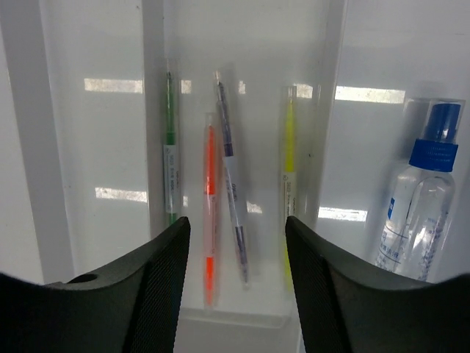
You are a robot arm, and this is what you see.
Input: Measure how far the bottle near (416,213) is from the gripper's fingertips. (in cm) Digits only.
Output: 11.4
